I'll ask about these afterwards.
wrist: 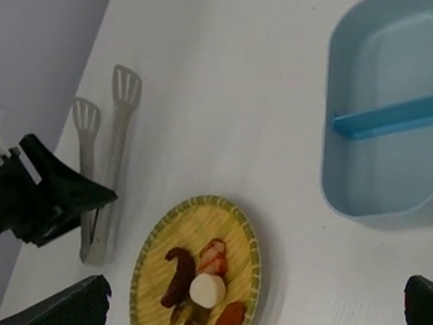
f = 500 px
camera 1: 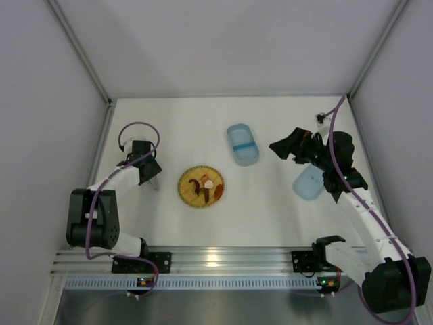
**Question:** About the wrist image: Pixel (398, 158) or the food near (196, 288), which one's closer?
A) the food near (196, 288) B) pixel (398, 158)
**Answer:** B

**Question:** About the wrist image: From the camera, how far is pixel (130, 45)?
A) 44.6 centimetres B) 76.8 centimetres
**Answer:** B

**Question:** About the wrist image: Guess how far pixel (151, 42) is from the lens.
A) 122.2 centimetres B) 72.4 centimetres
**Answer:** B

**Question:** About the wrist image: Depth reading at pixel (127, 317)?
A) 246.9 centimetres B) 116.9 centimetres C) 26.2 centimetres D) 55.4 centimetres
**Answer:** D

